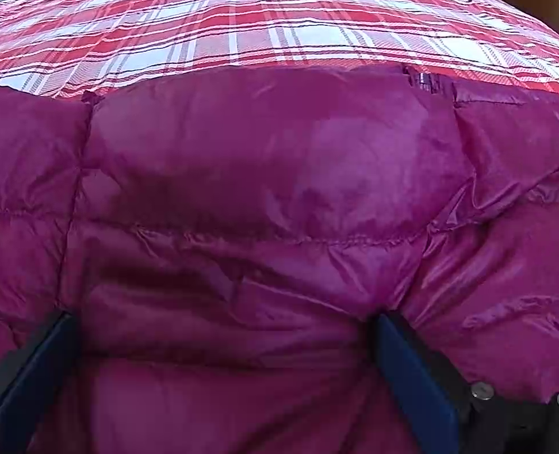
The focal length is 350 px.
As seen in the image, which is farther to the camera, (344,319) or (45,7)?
(45,7)

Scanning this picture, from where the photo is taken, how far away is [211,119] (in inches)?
4.40

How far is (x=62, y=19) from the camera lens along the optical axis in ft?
1.414

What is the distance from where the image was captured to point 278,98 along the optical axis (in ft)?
0.369

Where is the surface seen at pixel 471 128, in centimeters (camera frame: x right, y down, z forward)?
(7.9, -3.8, 12.5)

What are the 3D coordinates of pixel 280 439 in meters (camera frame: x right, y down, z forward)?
(0.002, 0.061, 0.089)

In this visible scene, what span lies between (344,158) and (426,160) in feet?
0.100

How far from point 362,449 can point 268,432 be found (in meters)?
0.028

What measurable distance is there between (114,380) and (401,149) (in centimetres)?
11.8

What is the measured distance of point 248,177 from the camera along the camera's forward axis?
4.28 inches

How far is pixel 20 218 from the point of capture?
11.0cm

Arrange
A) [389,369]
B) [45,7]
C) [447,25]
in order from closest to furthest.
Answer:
[389,369], [447,25], [45,7]

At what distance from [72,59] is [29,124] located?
0.261m

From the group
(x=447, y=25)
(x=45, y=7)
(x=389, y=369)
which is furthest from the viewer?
(x=45, y=7)

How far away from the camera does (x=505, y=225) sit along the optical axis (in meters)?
0.118

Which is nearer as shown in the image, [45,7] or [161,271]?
[161,271]

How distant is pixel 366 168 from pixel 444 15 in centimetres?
46.6

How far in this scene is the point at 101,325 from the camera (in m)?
0.101

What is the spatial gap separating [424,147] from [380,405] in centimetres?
8.4

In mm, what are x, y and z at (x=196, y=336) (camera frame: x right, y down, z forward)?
(-25, 34, 103)

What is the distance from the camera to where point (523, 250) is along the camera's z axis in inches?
4.46

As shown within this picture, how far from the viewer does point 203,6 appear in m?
0.390

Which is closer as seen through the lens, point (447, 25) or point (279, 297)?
point (279, 297)
